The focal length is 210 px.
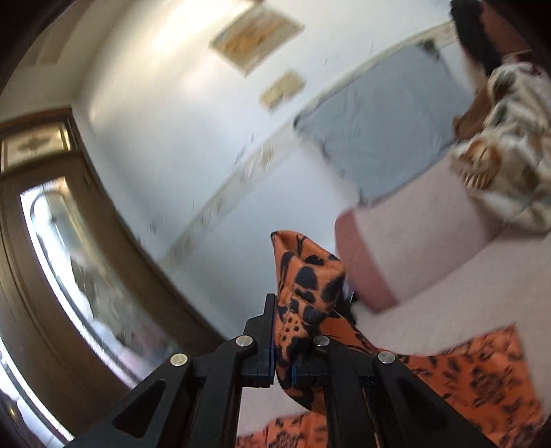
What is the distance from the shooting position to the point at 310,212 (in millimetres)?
750

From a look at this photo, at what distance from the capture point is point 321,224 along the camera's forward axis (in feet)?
2.475

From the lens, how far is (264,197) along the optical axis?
0.779m

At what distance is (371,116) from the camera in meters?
0.477

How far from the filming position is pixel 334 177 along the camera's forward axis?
67.7 cm

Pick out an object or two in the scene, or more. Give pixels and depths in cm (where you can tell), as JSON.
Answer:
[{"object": "orange floral blouse", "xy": [307, 283], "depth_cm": 7.4}, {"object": "pale quilted bed", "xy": [448, 296], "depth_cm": 34.3}, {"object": "cream floral garment", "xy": [510, 165]}, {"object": "pink bolster", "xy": [406, 241], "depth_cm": 42.3}]

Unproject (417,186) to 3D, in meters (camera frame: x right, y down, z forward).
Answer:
(0.354, -0.145, 0.443)

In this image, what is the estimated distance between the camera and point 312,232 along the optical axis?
0.777m

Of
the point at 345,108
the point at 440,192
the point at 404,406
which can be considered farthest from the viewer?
the point at 345,108

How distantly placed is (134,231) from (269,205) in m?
0.891

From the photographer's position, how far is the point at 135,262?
0.944 m

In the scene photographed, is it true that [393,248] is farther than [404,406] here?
Yes

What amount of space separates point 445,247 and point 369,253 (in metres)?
0.190

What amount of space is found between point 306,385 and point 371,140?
60.2cm

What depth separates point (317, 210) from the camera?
2.424 ft

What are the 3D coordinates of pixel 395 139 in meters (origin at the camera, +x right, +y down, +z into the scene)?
(0.319, -0.287, 0.468)

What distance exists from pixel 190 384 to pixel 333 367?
0.154 ft

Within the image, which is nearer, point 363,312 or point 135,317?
point 363,312
